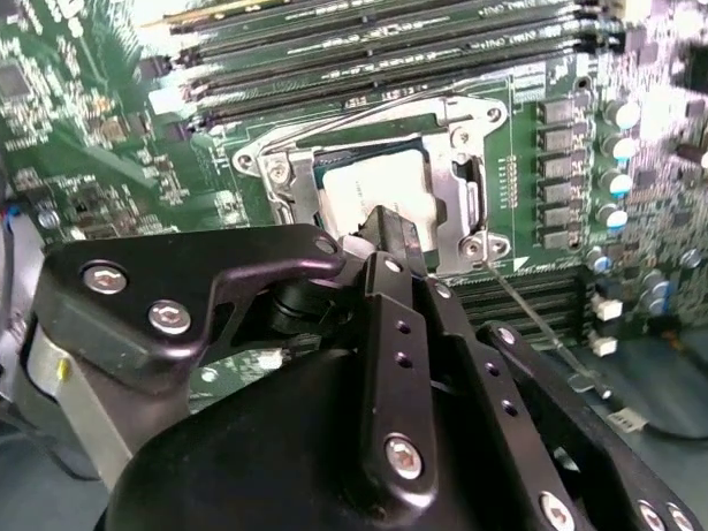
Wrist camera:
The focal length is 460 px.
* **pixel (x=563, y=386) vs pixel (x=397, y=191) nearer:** Pixel (x=563, y=386)
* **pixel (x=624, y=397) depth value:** 0.199 metres
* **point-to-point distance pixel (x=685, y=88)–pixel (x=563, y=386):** 0.130 metres
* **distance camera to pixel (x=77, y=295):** 0.067 metres
